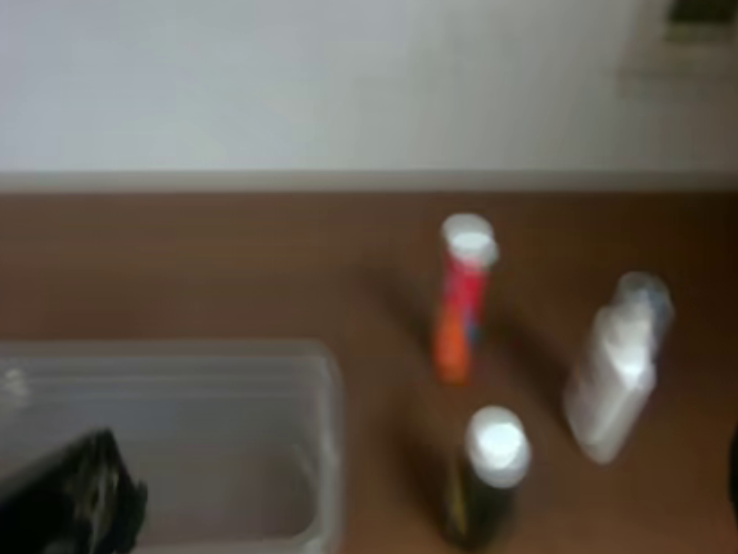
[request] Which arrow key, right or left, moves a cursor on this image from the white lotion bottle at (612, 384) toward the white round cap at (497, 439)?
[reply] left
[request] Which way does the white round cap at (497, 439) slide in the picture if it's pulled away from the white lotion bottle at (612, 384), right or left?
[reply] left
